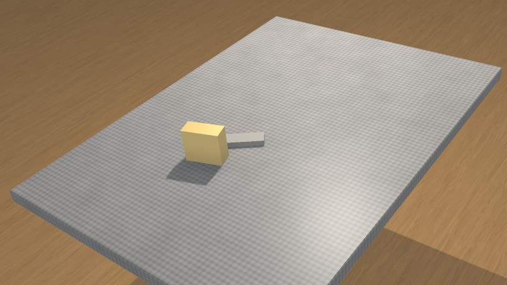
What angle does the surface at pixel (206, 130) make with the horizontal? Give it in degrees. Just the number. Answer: 0
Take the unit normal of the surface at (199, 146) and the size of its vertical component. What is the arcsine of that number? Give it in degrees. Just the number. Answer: 0
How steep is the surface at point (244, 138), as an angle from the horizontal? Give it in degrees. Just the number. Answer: 1
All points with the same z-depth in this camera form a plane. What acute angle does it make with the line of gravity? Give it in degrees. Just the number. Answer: 36
